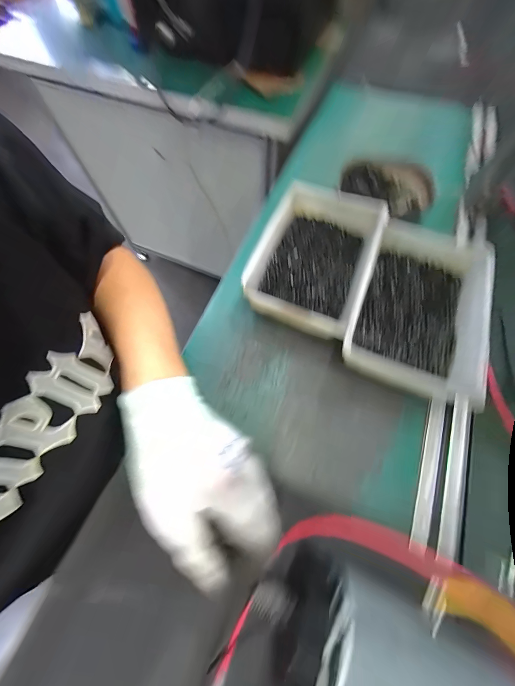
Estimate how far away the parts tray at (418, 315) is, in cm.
29.7
